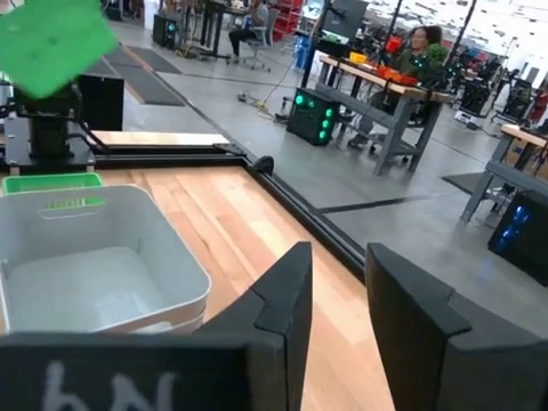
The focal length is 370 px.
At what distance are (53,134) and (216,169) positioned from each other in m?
0.32

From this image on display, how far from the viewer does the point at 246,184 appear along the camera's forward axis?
81.0 cm

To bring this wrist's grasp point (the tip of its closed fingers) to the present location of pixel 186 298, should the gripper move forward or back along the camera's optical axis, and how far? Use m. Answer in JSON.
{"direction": "forward", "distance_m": 0.265}

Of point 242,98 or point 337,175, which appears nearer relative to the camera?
point 337,175

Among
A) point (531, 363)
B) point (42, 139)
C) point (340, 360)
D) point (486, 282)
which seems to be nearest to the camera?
point (531, 363)

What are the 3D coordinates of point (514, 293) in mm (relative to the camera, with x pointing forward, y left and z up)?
(2502, -1734, -638)

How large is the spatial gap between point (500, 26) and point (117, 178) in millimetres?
5683

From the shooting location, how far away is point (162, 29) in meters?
5.88

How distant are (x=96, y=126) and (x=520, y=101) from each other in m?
4.93

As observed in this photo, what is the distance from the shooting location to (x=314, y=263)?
2.009ft

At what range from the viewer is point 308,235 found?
681 mm

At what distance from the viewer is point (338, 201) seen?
10.380 feet

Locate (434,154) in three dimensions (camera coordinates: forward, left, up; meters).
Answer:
(5.074, -2.302, 0.730)

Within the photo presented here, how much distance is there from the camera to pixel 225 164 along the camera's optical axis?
34.47 inches

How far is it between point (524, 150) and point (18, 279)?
3767 mm

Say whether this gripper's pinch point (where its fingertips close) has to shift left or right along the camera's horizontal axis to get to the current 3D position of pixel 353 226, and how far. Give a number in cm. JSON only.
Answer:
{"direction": "right", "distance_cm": 60.7}

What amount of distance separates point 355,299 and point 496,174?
3.29 m

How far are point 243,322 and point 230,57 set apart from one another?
6.59 metres

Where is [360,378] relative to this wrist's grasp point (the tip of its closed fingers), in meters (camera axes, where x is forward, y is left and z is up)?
(0.319, -0.084, -0.188)

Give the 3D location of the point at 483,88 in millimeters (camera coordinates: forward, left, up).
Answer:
(4781, -2876, 1607)

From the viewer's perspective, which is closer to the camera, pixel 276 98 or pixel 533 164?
pixel 533 164

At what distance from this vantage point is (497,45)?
15.485 ft

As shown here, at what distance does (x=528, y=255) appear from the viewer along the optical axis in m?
2.81

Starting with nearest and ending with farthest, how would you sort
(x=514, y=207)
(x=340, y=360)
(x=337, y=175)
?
(x=340, y=360) < (x=514, y=207) < (x=337, y=175)

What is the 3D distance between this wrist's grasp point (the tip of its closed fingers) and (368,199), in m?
3.37

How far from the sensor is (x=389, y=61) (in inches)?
144.95

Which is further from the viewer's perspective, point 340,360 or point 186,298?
point 340,360
